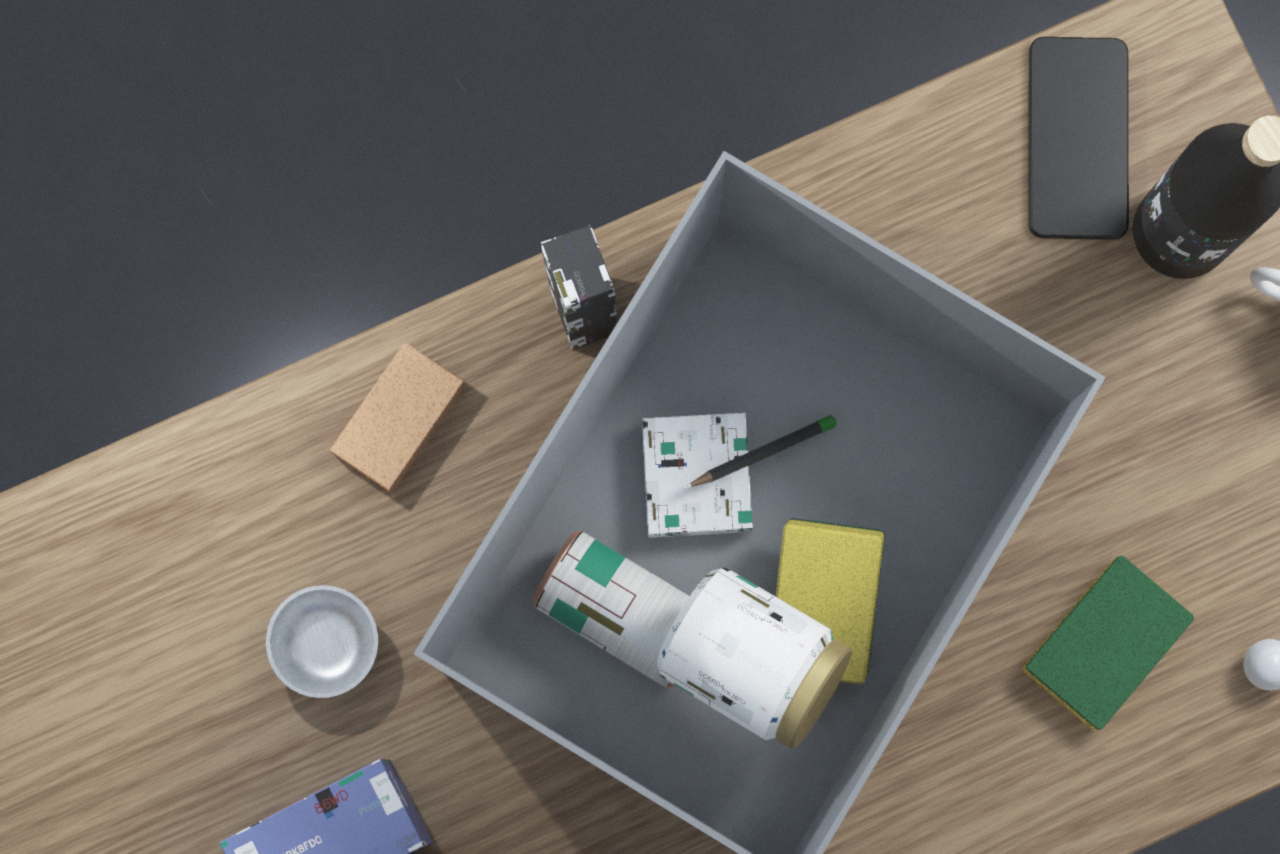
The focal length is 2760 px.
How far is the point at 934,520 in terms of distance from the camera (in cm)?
206.3

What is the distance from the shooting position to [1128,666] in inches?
79.76

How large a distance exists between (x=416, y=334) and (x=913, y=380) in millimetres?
377

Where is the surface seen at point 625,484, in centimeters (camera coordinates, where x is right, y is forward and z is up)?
(-1.1, 206.8, -4.3)

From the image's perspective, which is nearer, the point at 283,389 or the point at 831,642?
the point at 831,642

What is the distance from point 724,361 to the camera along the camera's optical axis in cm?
207.9

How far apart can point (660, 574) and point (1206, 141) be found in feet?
1.675

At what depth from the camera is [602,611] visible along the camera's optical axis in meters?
1.991

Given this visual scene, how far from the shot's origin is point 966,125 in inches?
82.85

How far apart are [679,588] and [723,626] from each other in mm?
163

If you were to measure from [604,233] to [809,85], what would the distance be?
85.2 cm

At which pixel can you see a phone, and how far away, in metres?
(1078, 138), 2.094 metres

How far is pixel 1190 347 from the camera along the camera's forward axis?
2082mm

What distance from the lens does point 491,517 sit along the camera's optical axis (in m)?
2.068

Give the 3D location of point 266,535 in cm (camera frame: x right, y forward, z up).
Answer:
(-28.0, 206.7, -8.1)

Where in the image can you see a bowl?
(322, 641)

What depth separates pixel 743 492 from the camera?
203.8 centimetres

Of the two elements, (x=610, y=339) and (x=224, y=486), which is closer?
(x=610, y=339)

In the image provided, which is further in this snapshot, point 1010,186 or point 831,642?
point 1010,186
